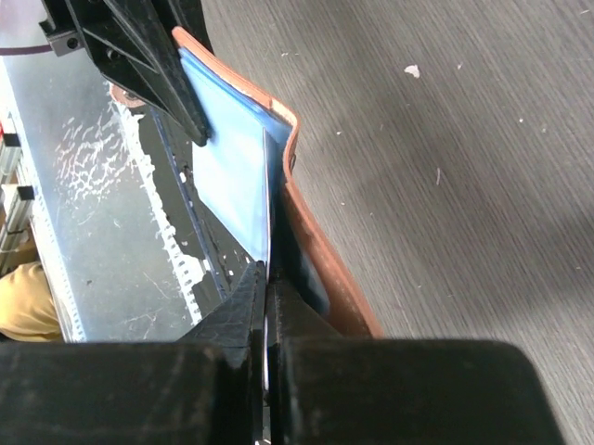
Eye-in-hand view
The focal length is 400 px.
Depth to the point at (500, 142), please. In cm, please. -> 21.8 cm from the camera.
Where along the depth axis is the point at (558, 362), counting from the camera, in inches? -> Roughly 8.4 in.
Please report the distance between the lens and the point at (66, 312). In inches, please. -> About 27.5 in from the camera.
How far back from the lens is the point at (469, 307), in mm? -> 240 mm or so.
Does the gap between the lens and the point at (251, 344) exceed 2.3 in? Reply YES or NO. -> YES
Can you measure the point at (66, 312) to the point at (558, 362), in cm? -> About 74.2 cm, straight-line.
